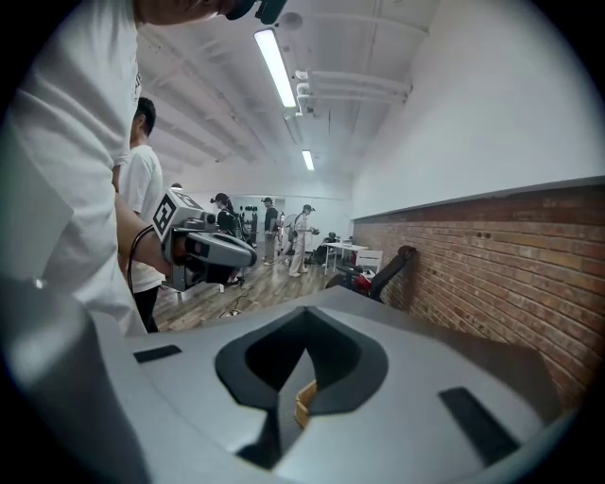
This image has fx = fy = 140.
Relative to the camera, the spot at pixel [194, 177] sits at a depth of 500 centimetres.
In the real scene, the spot at pixel [257, 136] and the spot at pixel [420, 203] are separated by 405 centimetres, point to point.
The distance from the camera to the spot at pixel [420, 203] is 109 centimetres.
From the viewpoint of this photo, the spot at pixel [280, 118] is 255 centimetres away.
Measured from the camera, the spot at pixel [306, 292] is 230 centimetres away.
From the spot at pixel [306, 292] to the spot at pixel [280, 118] it is 360 centimetres.
